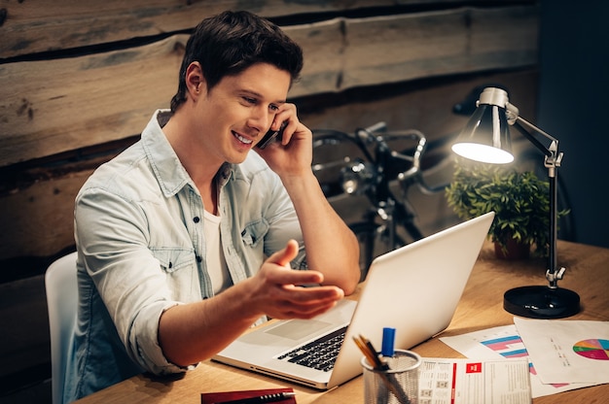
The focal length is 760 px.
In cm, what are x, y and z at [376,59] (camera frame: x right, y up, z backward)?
(30, 60, -318)

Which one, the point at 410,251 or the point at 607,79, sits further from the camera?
the point at 607,79

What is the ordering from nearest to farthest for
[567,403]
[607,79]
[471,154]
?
1. [567,403]
2. [471,154]
3. [607,79]

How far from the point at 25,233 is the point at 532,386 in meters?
1.43

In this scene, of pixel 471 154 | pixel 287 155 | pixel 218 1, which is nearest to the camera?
pixel 471 154

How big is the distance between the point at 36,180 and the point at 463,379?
1352 mm

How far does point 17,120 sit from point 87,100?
22 cm

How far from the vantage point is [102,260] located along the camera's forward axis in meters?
1.59

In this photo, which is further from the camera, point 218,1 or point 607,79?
point 607,79

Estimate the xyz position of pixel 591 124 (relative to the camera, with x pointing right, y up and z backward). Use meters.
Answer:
(1.50, 0.41, -3.97)

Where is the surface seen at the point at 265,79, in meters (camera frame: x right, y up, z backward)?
(-0.09, 0.30, -1.83)

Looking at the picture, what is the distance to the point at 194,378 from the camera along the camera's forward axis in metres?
1.50

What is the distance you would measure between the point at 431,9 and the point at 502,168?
1.49 metres

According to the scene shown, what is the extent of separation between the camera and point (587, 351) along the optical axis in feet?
5.11

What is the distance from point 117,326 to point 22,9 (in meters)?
1.00

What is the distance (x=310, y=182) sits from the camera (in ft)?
6.75

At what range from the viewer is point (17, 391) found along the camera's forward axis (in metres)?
2.20

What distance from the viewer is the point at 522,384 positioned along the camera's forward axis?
1.36m

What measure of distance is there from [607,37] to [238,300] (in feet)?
10.5

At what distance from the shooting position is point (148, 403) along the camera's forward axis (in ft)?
4.58

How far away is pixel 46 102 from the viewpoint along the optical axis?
2.11 metres

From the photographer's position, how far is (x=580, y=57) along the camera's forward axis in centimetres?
398
